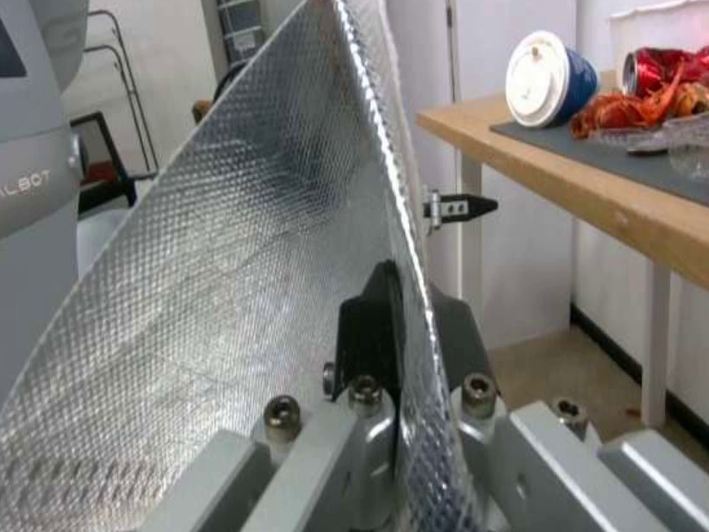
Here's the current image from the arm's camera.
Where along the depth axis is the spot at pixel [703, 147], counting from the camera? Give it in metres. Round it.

approx. 0.28 metres

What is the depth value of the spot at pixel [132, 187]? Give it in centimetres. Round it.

approx. 209 centimetres

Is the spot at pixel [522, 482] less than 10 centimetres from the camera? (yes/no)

yes

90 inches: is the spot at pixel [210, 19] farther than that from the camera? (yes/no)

yes

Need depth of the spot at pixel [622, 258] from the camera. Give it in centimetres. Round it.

approx. 123 centimetres

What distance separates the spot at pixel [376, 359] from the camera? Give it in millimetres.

approx. 105 millimetres

